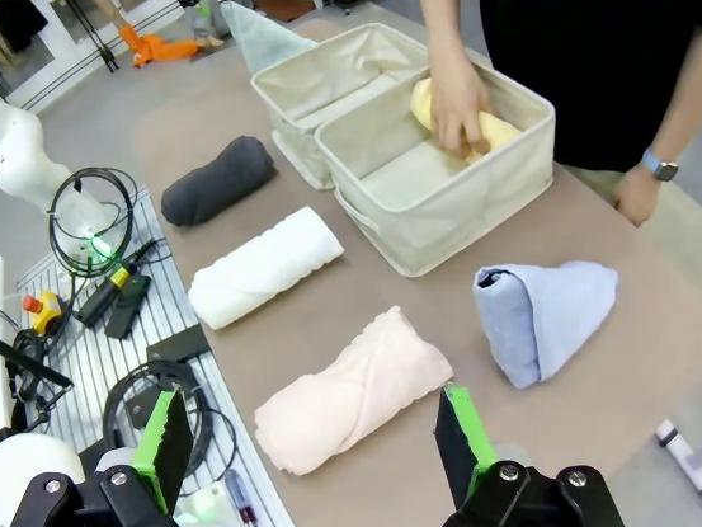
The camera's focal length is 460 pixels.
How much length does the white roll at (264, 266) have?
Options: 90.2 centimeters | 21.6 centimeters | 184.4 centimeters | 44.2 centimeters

21.6 centimeters

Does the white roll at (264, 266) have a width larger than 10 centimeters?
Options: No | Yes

No

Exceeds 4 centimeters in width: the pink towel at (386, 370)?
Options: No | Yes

Yes

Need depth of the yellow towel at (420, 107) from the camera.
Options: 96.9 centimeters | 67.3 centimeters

67.3 centimeters

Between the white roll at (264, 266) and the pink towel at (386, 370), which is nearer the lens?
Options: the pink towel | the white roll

the pink towel

